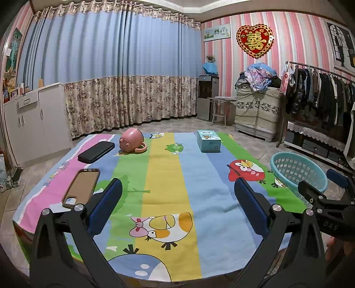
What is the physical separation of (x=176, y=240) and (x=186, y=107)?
10.166ft

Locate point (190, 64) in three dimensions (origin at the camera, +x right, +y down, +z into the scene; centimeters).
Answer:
(29.9, -176.7, 280.0)

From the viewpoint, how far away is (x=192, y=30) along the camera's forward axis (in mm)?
2521

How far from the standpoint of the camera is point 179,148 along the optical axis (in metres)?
0.494

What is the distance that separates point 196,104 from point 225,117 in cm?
87.0

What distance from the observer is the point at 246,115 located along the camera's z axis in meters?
2.060

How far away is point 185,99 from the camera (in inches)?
119.17

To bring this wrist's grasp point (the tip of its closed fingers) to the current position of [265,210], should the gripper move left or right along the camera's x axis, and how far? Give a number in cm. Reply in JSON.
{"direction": "right", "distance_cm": 5.2}

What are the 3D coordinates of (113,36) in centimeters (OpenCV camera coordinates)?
(-111.4, -181.5, 167.1)

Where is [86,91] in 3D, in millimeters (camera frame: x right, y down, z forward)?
(-1471, -800, 1780)

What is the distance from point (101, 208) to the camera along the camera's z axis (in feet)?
0.229

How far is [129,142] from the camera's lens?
443mm

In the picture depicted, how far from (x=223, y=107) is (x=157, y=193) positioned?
2.788 metres

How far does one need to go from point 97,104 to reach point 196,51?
2506mm

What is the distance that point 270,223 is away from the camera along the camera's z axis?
0.051m

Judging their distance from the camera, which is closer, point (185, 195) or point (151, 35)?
point (185, 195)

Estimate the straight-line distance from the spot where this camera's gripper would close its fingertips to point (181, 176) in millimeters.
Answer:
220

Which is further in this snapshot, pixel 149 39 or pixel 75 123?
pixel 149 39

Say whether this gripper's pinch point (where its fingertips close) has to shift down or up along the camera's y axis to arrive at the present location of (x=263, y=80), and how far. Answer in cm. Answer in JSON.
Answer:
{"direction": "up", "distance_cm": 96.7}

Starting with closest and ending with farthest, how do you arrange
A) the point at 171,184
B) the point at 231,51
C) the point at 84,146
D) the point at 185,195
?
the point at 185,195
the point at 171,184
the point at 84,146
the point at 231,51

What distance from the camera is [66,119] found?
142.5 centimetres

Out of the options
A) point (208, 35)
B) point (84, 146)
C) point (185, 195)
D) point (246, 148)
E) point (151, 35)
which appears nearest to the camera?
point (185, 195)

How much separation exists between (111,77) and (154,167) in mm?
2215

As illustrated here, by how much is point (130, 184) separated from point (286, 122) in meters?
2.393

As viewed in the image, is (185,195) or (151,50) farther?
(151,50)

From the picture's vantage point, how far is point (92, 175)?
1.040 ft

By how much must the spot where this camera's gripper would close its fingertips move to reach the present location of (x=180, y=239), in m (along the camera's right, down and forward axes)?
(0.004, 0.113, 0.037)
